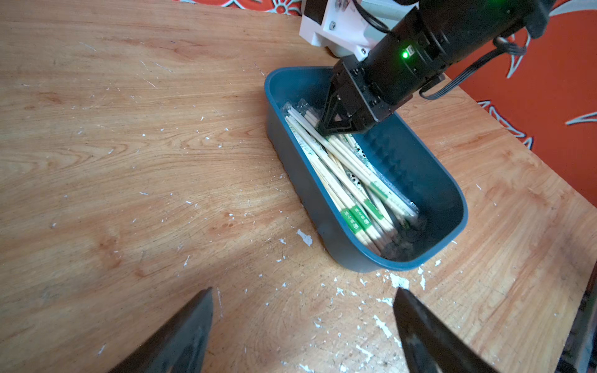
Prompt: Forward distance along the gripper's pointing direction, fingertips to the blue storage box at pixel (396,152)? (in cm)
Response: 20.7

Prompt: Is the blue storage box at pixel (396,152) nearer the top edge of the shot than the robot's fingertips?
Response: yes

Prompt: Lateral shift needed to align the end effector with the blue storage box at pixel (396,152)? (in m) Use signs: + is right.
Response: 0.130

